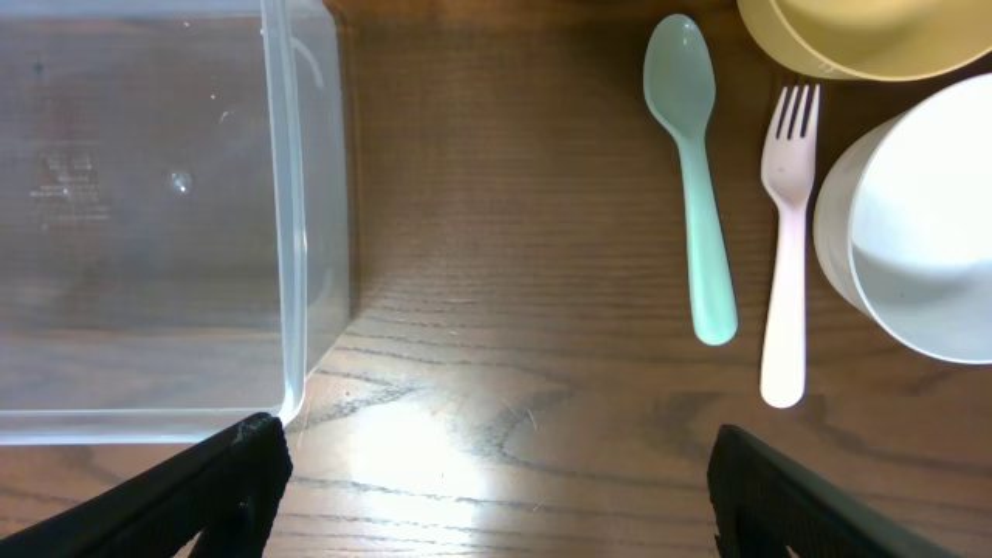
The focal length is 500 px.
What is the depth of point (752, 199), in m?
0.25
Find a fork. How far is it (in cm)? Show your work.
Pixel: (791, 140)
Endpoints: (776, 406), (792, 88)
Apparent size = sqrt((792 - 776)^2 + (406 - 88)^2) = 318 px
Real size: about 16.1 cm
Depth = focal length * real size / apparent size = 500 * 16.1 / 318 = 25.3 cm
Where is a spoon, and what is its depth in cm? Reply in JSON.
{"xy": [679, 84], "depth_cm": 23.6}
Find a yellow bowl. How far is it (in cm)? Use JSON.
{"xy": [834, 39], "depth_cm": 23.6}
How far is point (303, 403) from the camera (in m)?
0.27
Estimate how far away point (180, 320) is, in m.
0.27
